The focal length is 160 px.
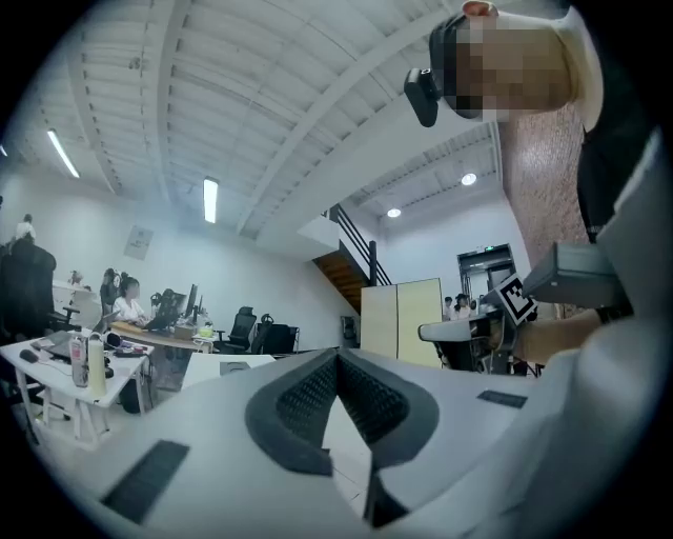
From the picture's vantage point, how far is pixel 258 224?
4145mm

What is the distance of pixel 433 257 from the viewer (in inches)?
285.13

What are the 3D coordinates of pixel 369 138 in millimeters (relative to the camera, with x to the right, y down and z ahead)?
(351, -1486, 1530)

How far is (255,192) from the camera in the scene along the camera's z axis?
267.5 cm

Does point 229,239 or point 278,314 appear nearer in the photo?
point 229,239

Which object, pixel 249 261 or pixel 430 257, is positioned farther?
pixel 430 257

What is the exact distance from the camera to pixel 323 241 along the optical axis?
13.306 feet

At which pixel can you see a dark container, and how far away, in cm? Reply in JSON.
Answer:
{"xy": [233, 366], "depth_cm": 80.8}

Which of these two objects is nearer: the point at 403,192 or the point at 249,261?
the point at 249,261

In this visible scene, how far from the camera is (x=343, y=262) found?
5.481m

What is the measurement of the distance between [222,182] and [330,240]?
2897mm

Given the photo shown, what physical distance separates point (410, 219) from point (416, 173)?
290.5 centimetres

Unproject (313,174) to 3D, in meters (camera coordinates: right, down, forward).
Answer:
(-0.425, -1.536, 2.407)

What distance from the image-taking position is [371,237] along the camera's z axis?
8577mm

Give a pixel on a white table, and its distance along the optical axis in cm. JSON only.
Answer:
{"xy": [205, 366], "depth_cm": 84.3}

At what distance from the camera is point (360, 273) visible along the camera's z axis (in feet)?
17.242

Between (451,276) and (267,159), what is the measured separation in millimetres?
8080

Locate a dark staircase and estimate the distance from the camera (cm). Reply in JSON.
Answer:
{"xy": [343, 276], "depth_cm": 620.3}

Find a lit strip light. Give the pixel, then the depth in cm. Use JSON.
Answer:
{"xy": [209, 200], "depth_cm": 226.1}

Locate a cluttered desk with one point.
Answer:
[47, 358]

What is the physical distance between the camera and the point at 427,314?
11.309 ft

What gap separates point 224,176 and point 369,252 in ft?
15.955
